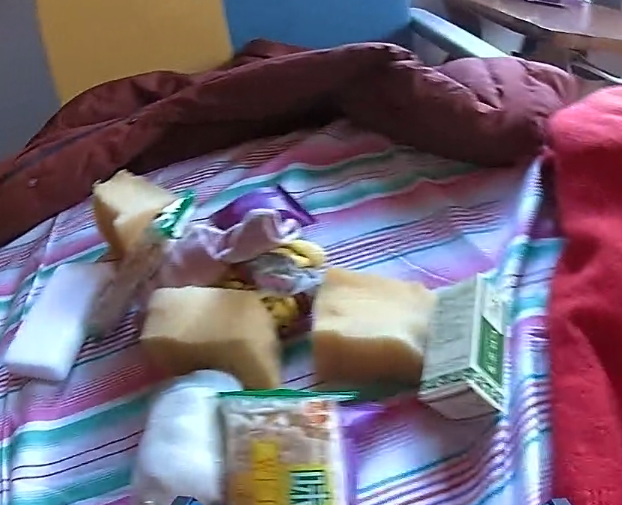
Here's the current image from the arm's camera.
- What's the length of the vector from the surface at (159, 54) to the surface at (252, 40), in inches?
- approx 7.4 inches
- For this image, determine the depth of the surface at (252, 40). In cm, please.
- Its depth is about 87.1 centimetres.
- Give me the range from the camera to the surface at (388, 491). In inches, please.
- Somewhere near 7.5 inches.
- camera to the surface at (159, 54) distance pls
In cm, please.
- Estimated at 85.8 centimetres.
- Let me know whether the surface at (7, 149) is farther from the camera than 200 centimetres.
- No
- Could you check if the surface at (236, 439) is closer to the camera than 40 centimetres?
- Yes
